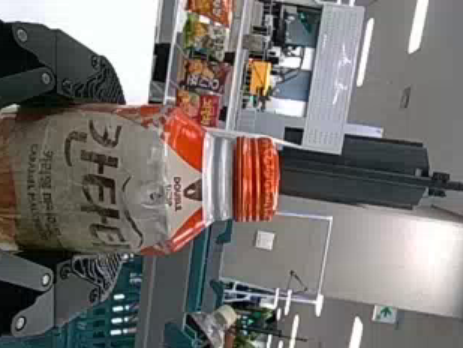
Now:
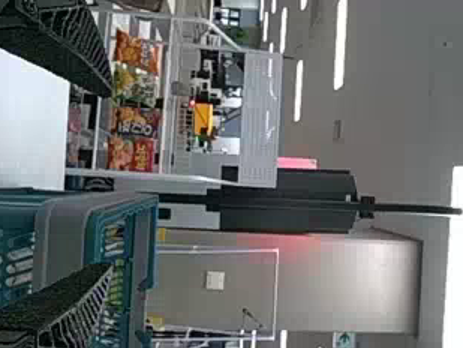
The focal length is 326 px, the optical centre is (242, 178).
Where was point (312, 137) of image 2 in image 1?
[375, 104]
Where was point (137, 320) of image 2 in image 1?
[212, 271]
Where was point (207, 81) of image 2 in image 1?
[267, 38]
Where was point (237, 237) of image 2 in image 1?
[291, 201]
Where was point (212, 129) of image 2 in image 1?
[267, 89]
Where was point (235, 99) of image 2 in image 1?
[294, 59]
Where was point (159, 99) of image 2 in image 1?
[229, 53]
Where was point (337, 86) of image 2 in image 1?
[413, 48]
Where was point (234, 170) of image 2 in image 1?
[299, 132]
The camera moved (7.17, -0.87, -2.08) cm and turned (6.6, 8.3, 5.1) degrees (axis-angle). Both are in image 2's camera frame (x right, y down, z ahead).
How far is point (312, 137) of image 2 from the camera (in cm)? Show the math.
Match in image 1: (375, 104)
Lens distortion: small
Without the rotation = (375, 104) rotated by (-6.6, -8.3, -5.1) degrees = (316, 136)
Parallax in x = 316 - 312 = 4 px, too small to triangulate
Depth by eye ≈ 555.7 cm
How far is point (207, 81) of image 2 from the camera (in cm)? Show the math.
Match in image 1: (267, 38)
Lens distortion: small
Without the rotation = (267, 38) rotated by (-6.6, -8.3, -5.1) degrees = (209, 81)
Parallax in x = 209 - 207 = 2 px, too small to triangulate
Depth by eye ≈ 840.7 cm
